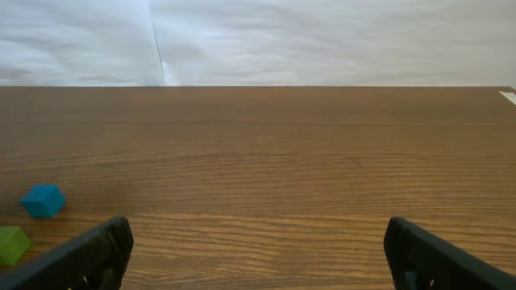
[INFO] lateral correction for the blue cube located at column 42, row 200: Left by 24.4 cm.
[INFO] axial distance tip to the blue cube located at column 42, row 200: 15.3 cm.
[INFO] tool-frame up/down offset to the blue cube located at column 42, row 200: Down by 11.8 cm.
